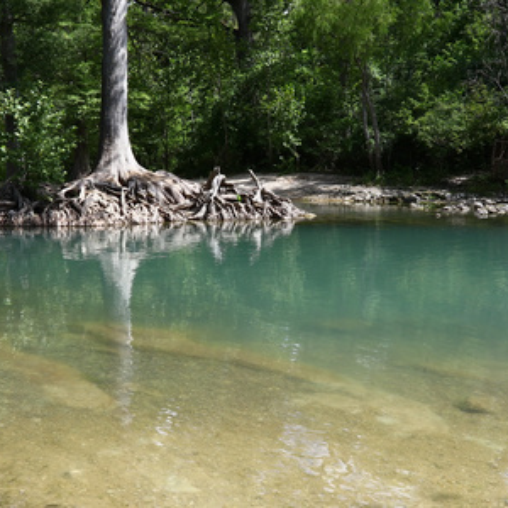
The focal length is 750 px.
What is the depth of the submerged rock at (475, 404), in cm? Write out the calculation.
Edge pixels: (455, 404), (494, 406)
Physical size ≈ 26.3 cm
Size in pixels = √((494 − 455)² + (406 − 404)²) = 39 px
Depth = focal length × physical size ÷ size in pixels = 750 × 26.3 ÷ 39 = 505.8 cm
